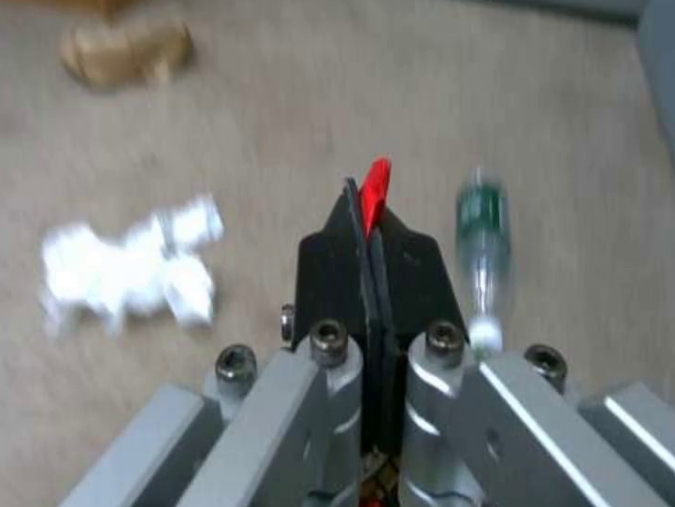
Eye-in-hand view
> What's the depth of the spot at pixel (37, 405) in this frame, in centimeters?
About 43.9 centimeters.
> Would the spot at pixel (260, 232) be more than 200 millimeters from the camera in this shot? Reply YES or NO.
YES
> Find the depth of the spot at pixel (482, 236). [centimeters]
The camera is 49.7 centimeters from the spot at pixel (482, 236).
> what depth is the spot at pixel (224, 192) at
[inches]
Somewhere near 24.0 inches.
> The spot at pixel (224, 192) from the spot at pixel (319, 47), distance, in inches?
About 13.5 inches apart.
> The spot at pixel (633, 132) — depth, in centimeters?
Estimated at 71.0 centimeters.
